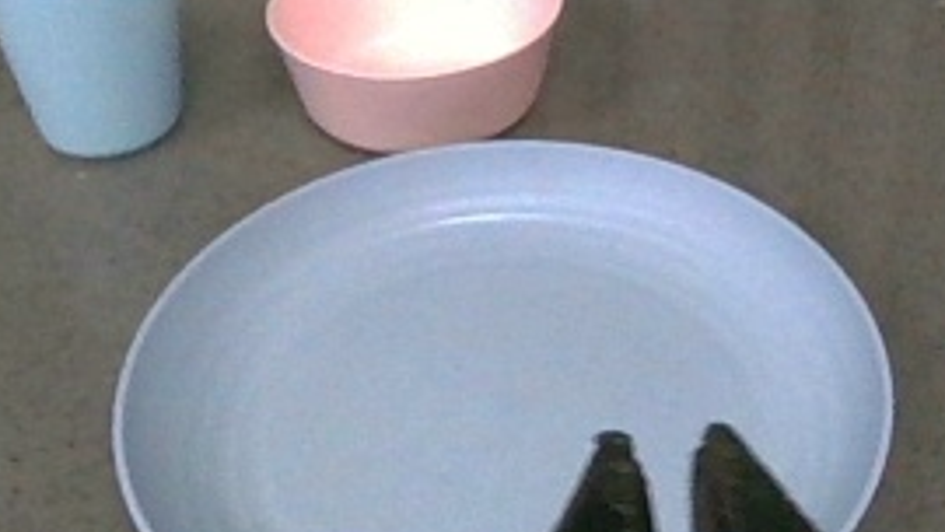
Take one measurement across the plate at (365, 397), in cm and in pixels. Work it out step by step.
True span ≈ 21.9 cm
Opposite edges: (122, 478), (885, 353)
Span in the image = √((885 - 122)² + (478 - 353)²) = 773 px
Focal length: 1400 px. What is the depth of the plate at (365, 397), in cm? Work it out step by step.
Depth = focal length × true span / span in the image = 1400 × 21.9 / 773 = 39.7 cm
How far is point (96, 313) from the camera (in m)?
0.477
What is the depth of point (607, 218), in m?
0.489
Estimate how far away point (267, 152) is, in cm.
56.2
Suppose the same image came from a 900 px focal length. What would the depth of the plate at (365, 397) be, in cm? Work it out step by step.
Depth = focal length × true span / span in the image = 900 × 21.9 / 773 = 25.5 cm
